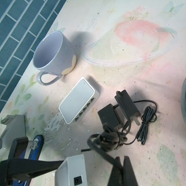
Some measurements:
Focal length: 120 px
sensor-to-point <150, 17> distance (cm): 29.3
depth order the loose switch located at <79, 100> vs the barrel-plug lead located at <104, 153> - farther: loose switch
farthest of point <160, 116> and point <12, 149>: point <12, 149>
